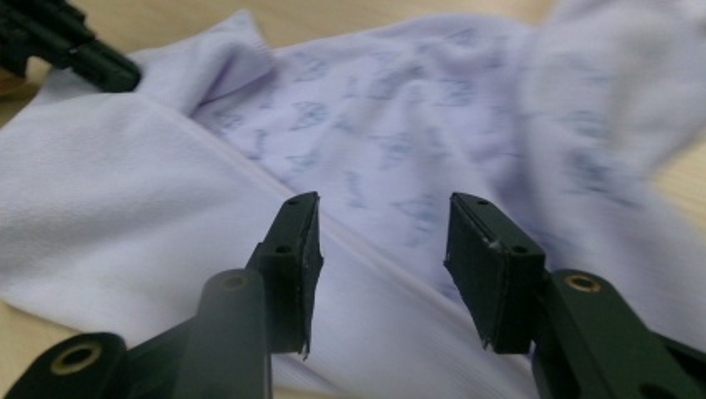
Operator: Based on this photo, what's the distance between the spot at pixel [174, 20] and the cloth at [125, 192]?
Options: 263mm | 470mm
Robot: 263mm
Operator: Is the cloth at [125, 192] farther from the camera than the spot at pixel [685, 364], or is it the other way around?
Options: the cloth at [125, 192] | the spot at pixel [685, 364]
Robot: the cloth at [125, 192]
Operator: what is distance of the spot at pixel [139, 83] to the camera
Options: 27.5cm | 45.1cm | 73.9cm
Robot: 27.5cm
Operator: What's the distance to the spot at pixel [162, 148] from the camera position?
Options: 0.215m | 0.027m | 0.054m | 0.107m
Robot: 0.215m
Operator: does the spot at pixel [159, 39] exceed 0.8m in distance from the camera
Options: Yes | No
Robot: No
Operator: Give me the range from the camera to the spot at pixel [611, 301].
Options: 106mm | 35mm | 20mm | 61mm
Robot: 61mm
